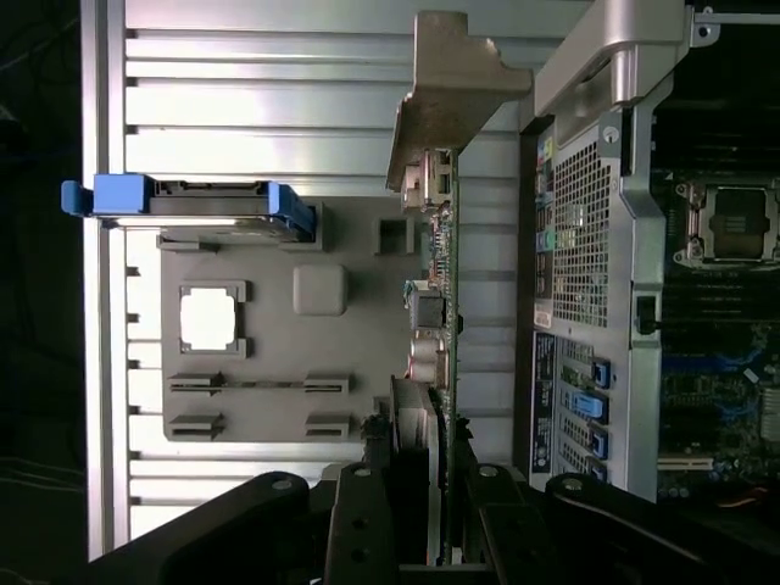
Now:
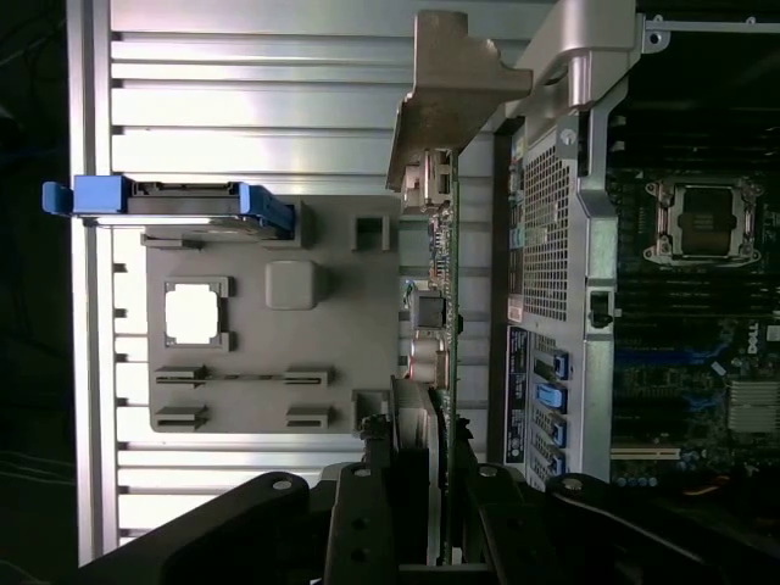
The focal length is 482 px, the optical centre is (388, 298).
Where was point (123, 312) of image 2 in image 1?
[136, 317]
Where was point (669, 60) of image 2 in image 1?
[712, 55]
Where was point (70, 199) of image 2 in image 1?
[89, 199]
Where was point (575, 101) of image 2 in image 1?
[619, 97]
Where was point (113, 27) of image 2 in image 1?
[128, 24]
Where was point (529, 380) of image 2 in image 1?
[556, 387]
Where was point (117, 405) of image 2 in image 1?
[129, 413]
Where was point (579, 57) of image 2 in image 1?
[624, 52]
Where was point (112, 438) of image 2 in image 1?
[124, 446]
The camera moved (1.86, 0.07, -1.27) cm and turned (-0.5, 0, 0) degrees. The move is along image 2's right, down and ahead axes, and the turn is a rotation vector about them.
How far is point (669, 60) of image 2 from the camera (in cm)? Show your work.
Same point in image 1: (712, 55)
Lens distortion: small
Corrected for the turn = (712, 55) rotated by (0.5, 0, 0) degrees = (713, 50)
Shift in x = 713 - 669 = 44 px
Pixels from centre = 713 - 388 = 325 px
Depth = (focal length * move right - pixels from centre * move ahead) / shift = (482 * 1.86 - 325 * (-1.27)) / 44 = (896.52 - (-412.75)) / 44 = 1309.27 / 44 = 29.8 cm
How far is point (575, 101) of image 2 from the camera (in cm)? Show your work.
Same point in image 1: (619, 97)
Lens distortion: small
Corrected for the turn = (619, 97) rotated by (0.5, 0, 0) degrees = (620, 92)
Shift in x = 620 - 575 = 45 px
Pixels from centre = 620 - 388 = 232 px
Depth = (focal length * move right - pixels from centre * move ahead) / shift = (482 * 1.86 - 232 * (-1.27)) / 45 = (896.52 - (-294.64)) / 45 = 1191.16 / 45 = 26.5 cm
